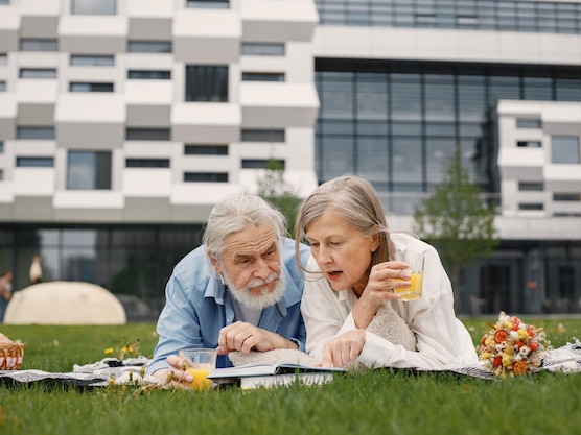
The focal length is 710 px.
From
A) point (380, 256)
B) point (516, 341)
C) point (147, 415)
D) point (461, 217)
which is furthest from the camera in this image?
point (461, 217)

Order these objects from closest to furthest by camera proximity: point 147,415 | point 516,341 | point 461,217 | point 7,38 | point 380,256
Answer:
point 147,415 < point 516,341 < point 380,256 < point 461,217 < point 7,38

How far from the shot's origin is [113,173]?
27.2 meters

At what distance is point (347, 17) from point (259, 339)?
2907 centimetres

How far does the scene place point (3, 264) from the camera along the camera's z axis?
28.0 meters

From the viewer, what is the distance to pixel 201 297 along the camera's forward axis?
15.0 ft

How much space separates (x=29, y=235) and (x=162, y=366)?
2564cm

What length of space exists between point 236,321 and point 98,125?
78.2 ft

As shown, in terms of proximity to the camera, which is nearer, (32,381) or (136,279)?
(32,381)

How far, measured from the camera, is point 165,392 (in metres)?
3.62

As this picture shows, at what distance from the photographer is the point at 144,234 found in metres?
28.3

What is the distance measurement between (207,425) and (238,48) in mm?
25950

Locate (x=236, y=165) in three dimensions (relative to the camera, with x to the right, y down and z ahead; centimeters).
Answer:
(-207, -201, 2720)

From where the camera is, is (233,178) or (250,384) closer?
(250,384)

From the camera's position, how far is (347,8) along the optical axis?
31.4m

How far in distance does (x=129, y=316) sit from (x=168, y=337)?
2437 cm

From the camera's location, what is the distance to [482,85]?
32.4 m

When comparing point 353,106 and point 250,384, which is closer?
point 250,384

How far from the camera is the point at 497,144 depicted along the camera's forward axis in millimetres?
31568

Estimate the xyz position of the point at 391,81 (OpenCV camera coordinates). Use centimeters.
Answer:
(456, -614, 3186)

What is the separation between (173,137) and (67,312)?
379 inches

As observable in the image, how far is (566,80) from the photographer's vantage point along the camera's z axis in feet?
108

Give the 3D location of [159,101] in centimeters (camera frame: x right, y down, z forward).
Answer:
(-503, -445, 2705)
